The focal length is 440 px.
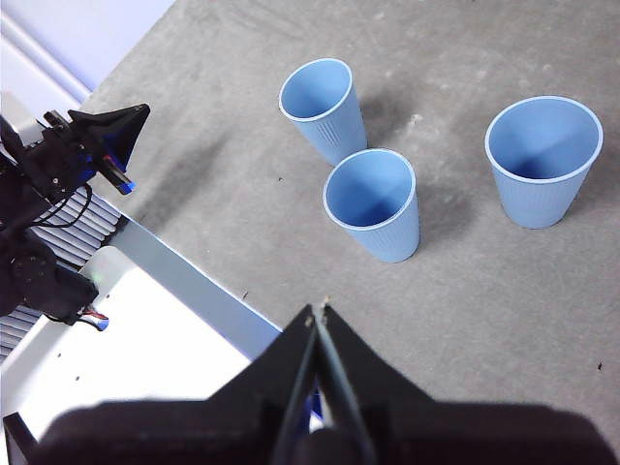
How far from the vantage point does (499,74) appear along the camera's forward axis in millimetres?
514

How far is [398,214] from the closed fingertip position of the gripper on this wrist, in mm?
236

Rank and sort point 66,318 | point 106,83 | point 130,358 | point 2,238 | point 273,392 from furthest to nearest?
point 106,83 → point 66,318 → point 130,358 → point 2,238 → point 273,392

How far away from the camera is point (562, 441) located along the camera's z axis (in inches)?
2.11

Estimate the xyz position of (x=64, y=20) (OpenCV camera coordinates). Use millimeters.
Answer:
(-703, -584, 1212)

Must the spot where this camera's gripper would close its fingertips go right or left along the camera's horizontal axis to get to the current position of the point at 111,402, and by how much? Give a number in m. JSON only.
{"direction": "left", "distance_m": 0.027}

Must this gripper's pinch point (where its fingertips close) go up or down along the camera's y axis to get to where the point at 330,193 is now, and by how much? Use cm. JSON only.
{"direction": "up", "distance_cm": 6.0}

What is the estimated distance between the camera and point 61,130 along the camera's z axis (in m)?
0.456

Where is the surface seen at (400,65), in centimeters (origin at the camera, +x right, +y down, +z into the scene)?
(10.9, -21.8, 57.6)

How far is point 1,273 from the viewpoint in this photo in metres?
0.455

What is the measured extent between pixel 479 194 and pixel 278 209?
23.4 centimetres

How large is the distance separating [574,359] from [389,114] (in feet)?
1.101

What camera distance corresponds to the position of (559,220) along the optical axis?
41.4 cm

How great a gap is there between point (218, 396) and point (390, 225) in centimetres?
29.6

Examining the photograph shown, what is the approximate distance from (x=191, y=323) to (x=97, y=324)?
13.9cm

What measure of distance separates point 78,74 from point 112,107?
0.712m

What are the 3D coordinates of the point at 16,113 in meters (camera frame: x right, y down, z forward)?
(-0.299, -0.117, 0.434)

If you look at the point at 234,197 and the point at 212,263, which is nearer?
the point at 212,263

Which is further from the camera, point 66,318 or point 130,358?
point 66,318

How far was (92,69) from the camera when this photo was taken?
52.71 inches

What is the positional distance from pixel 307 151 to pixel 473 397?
0.345 m

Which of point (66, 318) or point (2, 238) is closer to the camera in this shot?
point (2, 238)

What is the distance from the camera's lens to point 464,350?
39.6cm

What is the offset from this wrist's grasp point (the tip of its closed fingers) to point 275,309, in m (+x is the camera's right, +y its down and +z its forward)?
(-0.047, 0.061, 0.349)

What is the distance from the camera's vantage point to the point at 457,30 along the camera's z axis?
1.857 ft

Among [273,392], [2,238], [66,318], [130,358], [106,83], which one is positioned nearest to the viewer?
[273,392]

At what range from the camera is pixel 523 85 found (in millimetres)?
495
